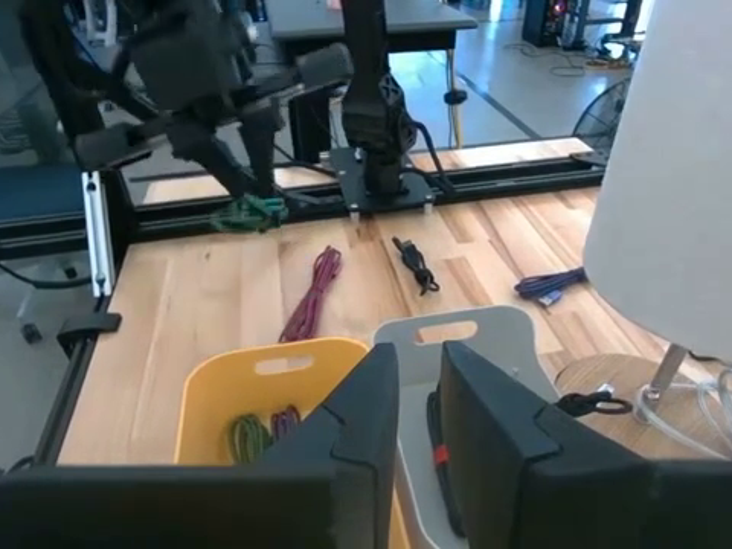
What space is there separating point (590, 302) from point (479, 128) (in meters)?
2.641

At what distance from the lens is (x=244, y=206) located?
34.7 cm

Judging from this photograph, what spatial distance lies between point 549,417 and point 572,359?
0.452m

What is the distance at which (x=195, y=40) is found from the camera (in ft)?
0.901

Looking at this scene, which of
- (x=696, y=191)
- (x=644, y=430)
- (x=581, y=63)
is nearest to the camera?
(x=696, y=191)

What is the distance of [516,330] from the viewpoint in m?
0.425

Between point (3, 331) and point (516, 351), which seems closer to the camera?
point (516, 351)

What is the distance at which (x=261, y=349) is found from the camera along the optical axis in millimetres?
399

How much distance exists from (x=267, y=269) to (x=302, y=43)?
691 millimetres

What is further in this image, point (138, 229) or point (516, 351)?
point (138, 229)

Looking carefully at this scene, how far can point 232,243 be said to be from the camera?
0.675 meters

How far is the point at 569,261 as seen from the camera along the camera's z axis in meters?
0.610

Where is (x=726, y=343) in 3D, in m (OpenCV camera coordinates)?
(0.181, 0.035, 0.242)

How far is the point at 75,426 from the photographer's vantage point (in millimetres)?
443

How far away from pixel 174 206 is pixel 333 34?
1.944 ft

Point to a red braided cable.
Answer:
[314, 293]

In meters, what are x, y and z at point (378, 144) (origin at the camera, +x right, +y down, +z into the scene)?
(0.017, -0.173, 0.655)

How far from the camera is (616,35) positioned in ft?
12.743
